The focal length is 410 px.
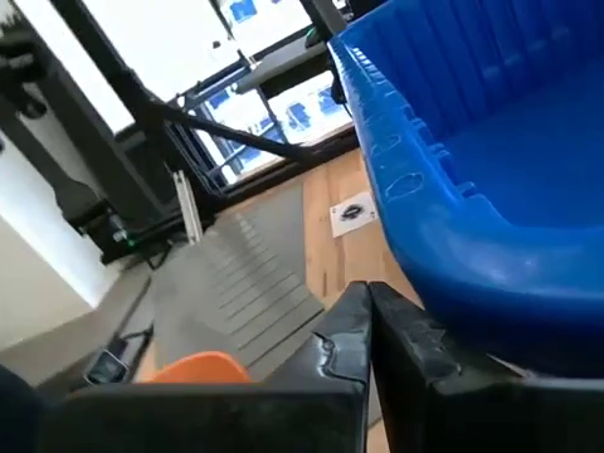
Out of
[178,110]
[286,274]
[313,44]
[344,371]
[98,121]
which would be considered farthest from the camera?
[98,121]

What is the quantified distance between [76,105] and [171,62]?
0.765 metres

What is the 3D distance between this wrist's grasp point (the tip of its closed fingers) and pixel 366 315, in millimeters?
26

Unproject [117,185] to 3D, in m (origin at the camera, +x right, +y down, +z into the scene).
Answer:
(-1.223, -0.272, 2.818)

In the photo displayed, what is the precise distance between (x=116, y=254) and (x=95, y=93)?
1940mm

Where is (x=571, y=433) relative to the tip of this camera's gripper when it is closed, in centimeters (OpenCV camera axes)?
(0.5, -0.1, -7.4)

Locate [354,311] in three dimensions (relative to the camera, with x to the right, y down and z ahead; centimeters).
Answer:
(1.1, 1.8, 8.4)

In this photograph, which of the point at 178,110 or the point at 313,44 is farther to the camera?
the point at 313,44

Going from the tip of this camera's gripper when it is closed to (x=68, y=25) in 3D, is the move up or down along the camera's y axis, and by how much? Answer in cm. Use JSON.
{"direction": "up", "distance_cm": 33.7}

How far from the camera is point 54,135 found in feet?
8.590

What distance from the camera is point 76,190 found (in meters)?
0.835

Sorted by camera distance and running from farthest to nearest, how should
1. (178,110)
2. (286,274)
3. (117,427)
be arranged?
(178,110) → (286,274) → (117,427)

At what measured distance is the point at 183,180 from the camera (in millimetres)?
795

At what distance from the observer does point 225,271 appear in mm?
595

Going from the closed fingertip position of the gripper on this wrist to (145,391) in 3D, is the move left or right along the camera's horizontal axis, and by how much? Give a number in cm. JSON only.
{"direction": "left", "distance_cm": 3.2}

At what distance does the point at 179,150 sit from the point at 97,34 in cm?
22.0

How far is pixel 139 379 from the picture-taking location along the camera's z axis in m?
0.477

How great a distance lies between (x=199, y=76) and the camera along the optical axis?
313.0 cm

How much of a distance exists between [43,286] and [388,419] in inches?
125.73

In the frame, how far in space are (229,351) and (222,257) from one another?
23.1 cm

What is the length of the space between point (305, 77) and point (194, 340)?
2.573ft

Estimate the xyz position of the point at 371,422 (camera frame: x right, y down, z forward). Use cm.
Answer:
(4.9, 13.7, 28.1)

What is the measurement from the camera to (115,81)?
718mm

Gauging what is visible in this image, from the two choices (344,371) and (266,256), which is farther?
(266,256)

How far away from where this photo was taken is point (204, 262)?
2.168ft

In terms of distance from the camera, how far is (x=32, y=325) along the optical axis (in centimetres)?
289.1
